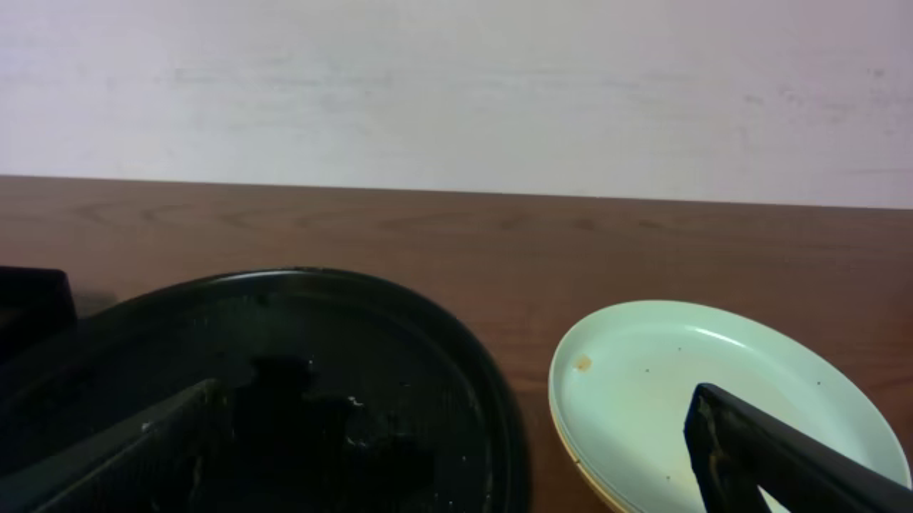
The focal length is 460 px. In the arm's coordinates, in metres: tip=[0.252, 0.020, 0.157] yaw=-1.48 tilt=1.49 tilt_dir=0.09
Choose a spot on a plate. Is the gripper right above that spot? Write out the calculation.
Plate: pixel (648, 348)
Where the gripper would land: below the image
Gap right in the image ≈ 0.135 m
Gap up in the image ≈ 0.196 m
Image right, in the arm's axes = (cos(yaw), sin(yaw)) = (cos(-1.48), sin(-1.48)) = (0.091, -0.996)
Image up, in the arm's axes = (-sin(yaw), cos(yaw)) = (0.996, 0.091)
Move = gap right × image right + gap up × image up = 0.135 × (0.091, -0.996) + 0.196 × (0.996, 0.091) = (0.208, -0.117) m
Goal = tip + move = (0.252, 0.020) + (0.208, -0.117) = (0.460, -0.097) m
Length of the move = √(0.208² + (-0.117)²) = 0.239 m
Lined up (within 0.02 m)? 0.239 ≥ 0.02, so no
